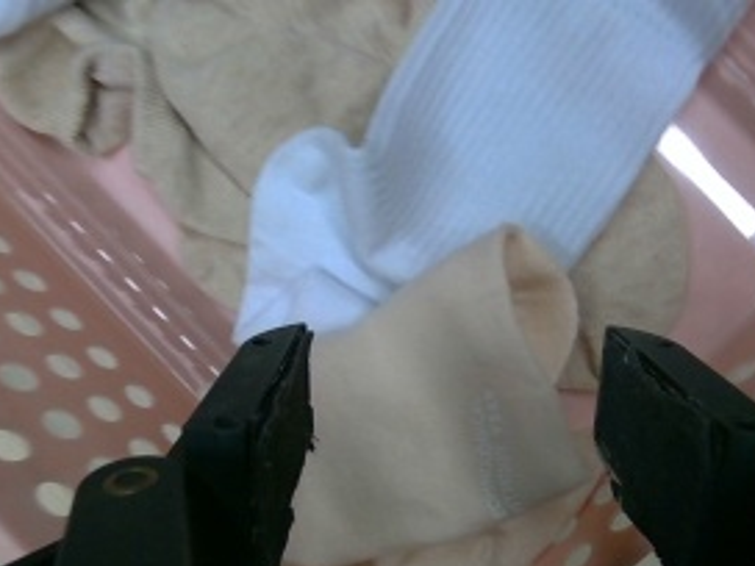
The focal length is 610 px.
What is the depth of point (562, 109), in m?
0.16
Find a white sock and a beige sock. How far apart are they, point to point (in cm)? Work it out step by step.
White sock: at (539, 90), depth ≈ 15.6 cm
Beige sock: at (445, 453), depth ≈ 13.3 cm
Gap in the image plane ≈ 9.3 cm
Depth gap = 15.6 - 13.3 = 2.3 cm
Distance = sqrt(gap in the image plane^2 + depth gap^2) = sqrt(9.3^2 + 2.3^2) = 9.6 cm
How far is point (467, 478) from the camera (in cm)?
13.2
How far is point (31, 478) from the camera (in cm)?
11.9
